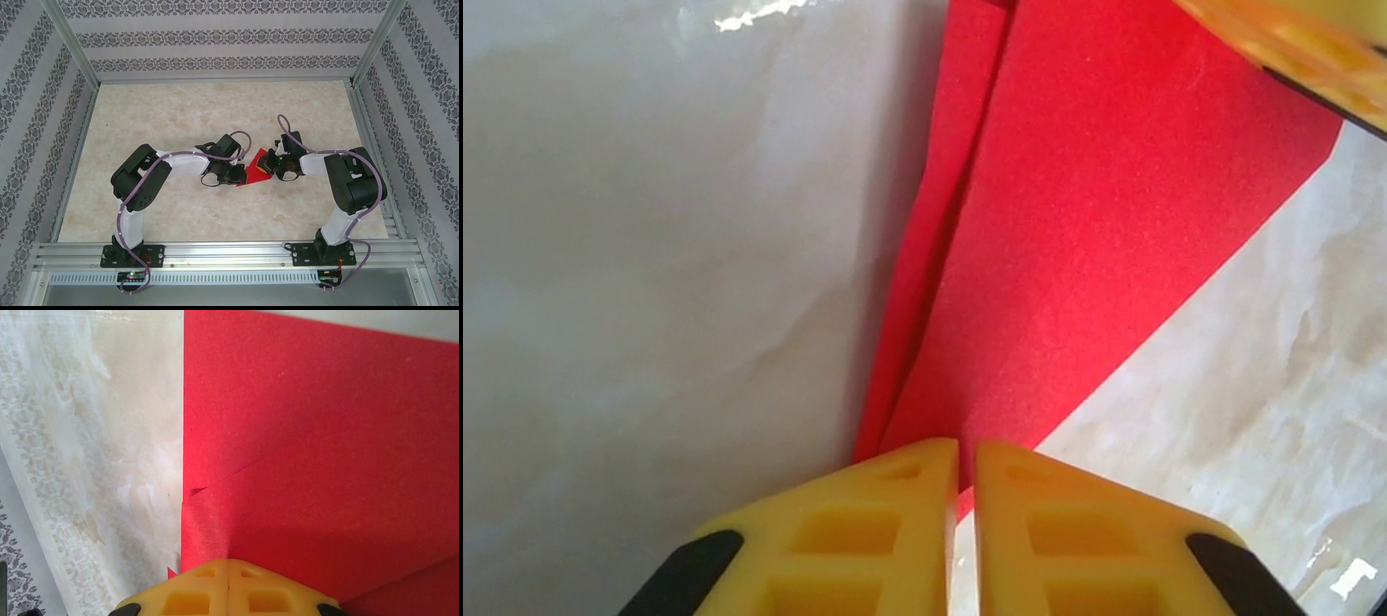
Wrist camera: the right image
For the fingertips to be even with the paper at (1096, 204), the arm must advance two centimetres.
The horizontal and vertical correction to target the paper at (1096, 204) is two centimetres right and three centimetres up.
